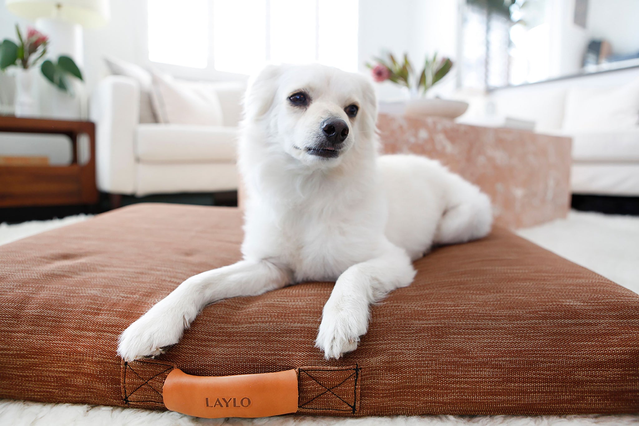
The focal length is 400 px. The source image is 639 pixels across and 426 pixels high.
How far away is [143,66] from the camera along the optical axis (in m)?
6.02

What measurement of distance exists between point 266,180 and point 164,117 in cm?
326

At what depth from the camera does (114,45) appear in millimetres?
5730

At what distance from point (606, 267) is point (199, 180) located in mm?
3487

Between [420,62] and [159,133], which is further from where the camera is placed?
[420,62]

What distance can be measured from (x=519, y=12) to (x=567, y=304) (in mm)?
7055

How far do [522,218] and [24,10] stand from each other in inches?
201

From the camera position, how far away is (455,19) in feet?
25.0

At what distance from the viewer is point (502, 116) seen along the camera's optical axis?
3391mm

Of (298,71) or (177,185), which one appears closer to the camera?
(298,71)

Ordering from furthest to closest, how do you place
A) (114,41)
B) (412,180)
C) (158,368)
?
(114,41), (412,180), (158,368)

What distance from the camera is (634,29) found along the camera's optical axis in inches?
208

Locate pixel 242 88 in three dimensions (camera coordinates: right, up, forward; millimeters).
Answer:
(-1014, 1640, 5320)

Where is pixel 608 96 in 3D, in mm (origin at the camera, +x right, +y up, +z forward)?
(3714, 1499, 5188)

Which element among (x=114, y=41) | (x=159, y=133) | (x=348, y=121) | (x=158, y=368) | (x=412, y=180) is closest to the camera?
(x=158, y=368)

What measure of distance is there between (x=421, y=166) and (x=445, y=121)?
0.80 metres

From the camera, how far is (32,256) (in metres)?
1.45

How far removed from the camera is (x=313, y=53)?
8086 mm

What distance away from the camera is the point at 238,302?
1.20 metres

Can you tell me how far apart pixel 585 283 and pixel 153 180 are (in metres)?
3.63

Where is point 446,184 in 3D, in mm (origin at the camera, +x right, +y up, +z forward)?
(654, 149, 2080)

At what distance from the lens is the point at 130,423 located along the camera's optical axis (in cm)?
94

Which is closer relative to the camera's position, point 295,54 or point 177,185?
point 177,185
